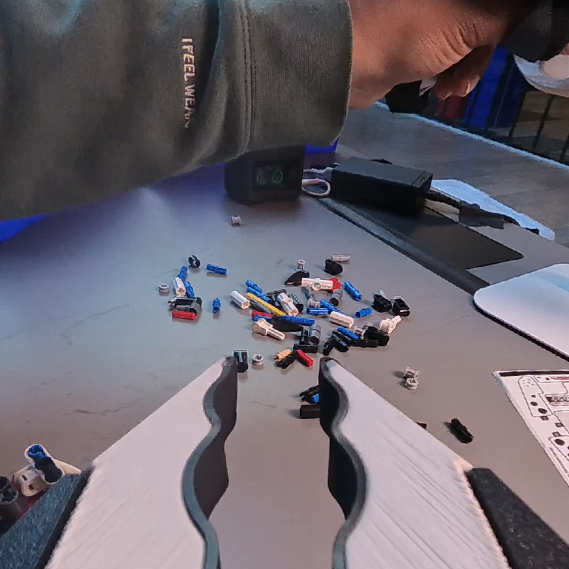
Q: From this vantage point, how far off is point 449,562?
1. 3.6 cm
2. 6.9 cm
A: 2
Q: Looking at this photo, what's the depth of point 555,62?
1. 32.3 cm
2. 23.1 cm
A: 1
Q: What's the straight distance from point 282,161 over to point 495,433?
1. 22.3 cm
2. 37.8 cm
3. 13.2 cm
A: 2
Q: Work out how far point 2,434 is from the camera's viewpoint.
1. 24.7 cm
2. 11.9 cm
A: 1
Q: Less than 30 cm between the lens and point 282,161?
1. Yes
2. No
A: 2
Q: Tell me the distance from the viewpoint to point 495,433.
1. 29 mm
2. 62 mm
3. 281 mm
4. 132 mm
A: 3
